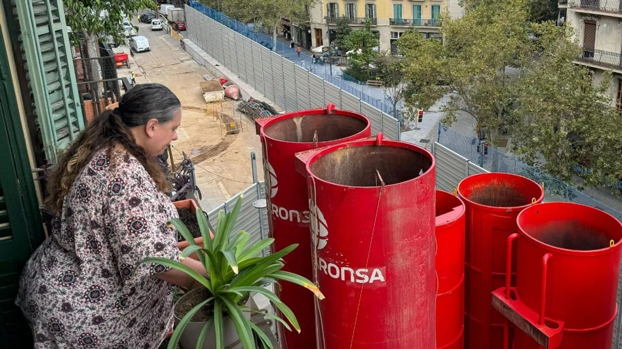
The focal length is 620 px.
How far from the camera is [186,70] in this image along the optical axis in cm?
4416

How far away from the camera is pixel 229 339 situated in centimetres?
429

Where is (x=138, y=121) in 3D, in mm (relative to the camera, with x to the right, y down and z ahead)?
(-1064, -327, 3805)

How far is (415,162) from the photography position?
5613 millimetres

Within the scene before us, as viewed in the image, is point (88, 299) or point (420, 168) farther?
point (420, 168)

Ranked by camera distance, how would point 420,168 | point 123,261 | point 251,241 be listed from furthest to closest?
1. point 251,241
2. point 420,168
3. point 123,261

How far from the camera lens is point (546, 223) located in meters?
8.24

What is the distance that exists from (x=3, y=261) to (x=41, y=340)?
3.15ft

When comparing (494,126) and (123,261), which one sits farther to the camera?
(494,126)

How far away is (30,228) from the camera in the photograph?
4605 millimetres

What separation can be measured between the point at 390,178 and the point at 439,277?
2719 mm

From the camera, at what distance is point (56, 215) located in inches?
154

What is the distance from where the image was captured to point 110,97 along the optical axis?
18.1 m

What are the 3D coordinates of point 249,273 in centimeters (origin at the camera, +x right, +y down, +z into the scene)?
(-40, 65, 405)

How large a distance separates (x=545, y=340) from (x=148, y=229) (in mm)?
5724

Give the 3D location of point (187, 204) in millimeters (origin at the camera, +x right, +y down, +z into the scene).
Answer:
(-1741, 429, 8742)

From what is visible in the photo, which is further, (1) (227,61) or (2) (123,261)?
(1) (227,61)

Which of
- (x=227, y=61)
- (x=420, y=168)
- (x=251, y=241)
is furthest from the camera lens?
(x=227, y=61)

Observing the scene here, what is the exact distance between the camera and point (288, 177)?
6.36 m

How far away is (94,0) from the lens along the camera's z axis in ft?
47.1

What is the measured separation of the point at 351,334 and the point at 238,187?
61.7ft

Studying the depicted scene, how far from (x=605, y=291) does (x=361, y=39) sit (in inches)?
1691

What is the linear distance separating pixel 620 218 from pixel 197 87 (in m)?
30.6
